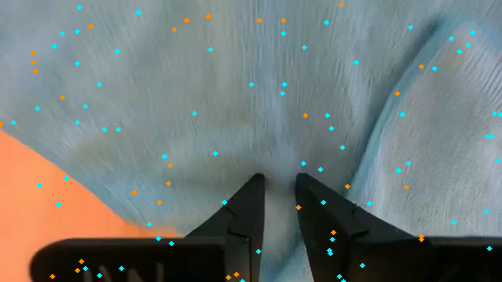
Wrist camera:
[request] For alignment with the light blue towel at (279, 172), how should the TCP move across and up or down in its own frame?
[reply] Right: 0.1 inches, up: 0.2 inches
